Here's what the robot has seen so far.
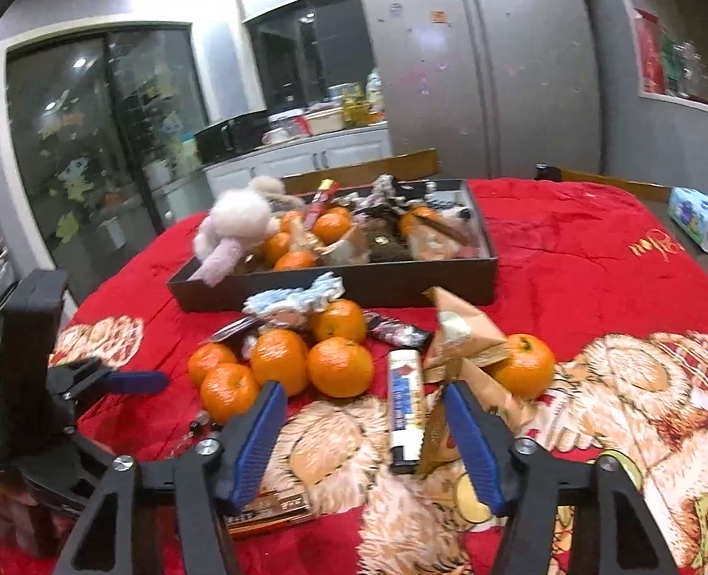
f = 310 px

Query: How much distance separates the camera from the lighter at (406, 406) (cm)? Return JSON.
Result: {"result_cm": 15.2}
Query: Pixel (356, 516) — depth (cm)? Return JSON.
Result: {"result_cm": 11.3}
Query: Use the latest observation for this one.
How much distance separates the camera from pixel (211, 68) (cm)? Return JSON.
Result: {"result_cm": 173.6}
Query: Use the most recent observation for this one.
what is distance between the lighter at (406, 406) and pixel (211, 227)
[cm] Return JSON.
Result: {"result_cm": 23.3}
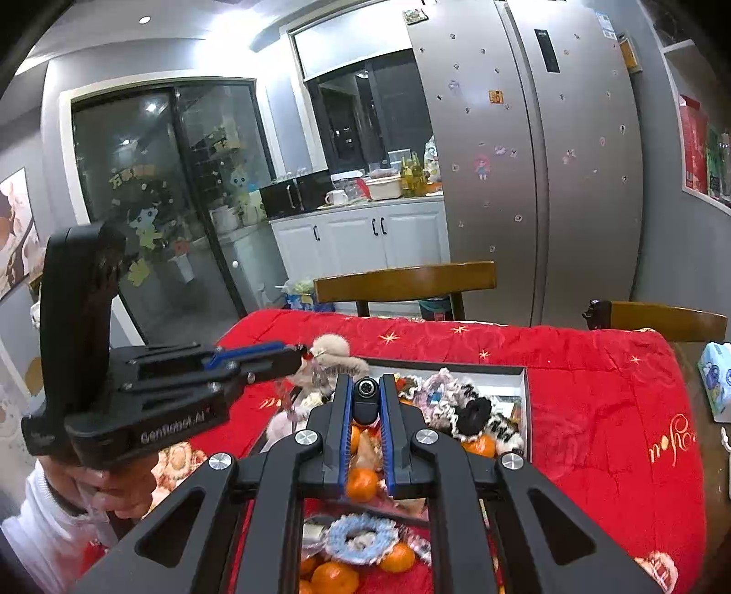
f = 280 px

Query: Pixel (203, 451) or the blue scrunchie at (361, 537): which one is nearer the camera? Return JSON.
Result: {"result": "blue scrunchie at (361, 537)"}
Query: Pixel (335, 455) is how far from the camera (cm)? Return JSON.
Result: {"result_cm": 7.2}
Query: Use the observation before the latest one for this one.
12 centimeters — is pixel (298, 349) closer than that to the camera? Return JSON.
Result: {"result": false}
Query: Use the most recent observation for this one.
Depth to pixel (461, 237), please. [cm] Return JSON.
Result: {"result_cm": 110.2}
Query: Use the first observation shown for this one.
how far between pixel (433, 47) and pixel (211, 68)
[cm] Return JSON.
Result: {"result_cm": 181.6}
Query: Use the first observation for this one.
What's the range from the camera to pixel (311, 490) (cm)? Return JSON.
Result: {"result_cm": 12.7}
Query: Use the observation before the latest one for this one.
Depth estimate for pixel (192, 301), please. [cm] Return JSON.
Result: {"result_cm": 28.7}
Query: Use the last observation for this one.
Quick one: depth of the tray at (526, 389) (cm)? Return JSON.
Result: {"result_cm": 29.4}
